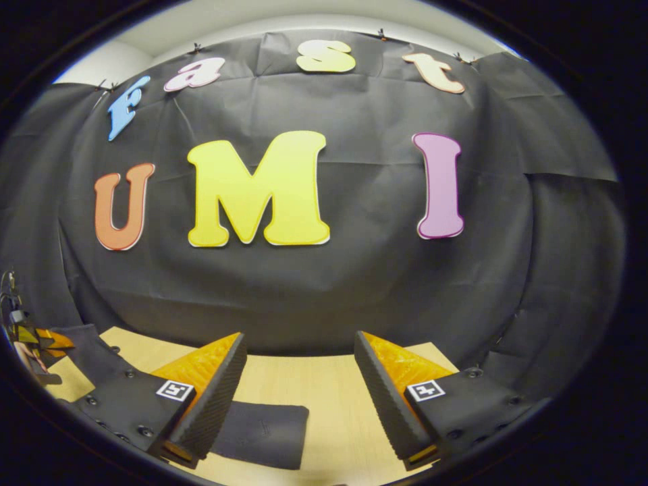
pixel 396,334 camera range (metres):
0.589
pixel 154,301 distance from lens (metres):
0.505
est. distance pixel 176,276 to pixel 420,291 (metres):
0.711
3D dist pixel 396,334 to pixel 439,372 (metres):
0.593
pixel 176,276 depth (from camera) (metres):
0.507
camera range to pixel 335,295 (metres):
0.547
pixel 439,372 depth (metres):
0.078
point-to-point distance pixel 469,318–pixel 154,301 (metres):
1.060
